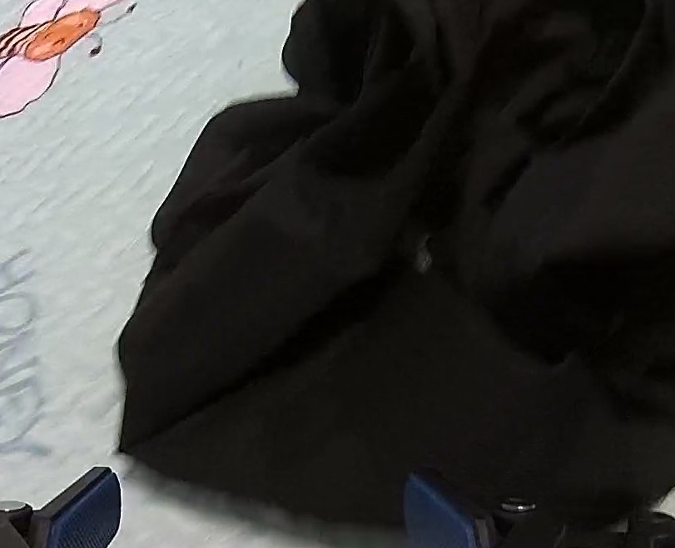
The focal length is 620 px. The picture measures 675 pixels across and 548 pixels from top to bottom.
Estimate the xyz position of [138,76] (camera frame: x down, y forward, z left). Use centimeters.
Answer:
(-13.7, 39.3, 13.1)

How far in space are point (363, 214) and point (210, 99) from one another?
18.2 centimetres

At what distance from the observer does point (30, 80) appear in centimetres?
40.4

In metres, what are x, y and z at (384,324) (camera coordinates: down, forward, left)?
(0.019, 0.235, -0.018)

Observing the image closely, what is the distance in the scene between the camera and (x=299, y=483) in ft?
0.721

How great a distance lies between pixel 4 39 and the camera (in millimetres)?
443

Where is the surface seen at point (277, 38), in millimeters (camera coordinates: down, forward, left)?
(-160, 399, 37)

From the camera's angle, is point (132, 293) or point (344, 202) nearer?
point (344, 202)

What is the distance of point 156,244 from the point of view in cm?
29.0

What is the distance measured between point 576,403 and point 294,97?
18.6 cm

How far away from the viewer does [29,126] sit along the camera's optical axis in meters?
0.376

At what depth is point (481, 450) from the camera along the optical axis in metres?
0.203

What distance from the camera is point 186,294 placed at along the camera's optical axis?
244 mm

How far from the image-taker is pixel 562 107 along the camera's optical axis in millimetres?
245

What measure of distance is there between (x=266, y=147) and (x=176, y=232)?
5.8 cm

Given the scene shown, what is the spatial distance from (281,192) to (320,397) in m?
0.082

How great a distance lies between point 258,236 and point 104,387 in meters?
0.106

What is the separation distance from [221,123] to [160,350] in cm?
12.8

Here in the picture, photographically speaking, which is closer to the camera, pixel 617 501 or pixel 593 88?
pixel 617 501

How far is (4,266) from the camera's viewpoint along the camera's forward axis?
31.4cm

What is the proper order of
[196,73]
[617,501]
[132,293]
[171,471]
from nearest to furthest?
[617,501], [171,471], [132,293], [196,73]

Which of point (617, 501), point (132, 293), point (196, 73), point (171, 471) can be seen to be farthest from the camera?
point (196, 73)

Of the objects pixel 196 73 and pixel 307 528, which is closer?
pixel 307 528
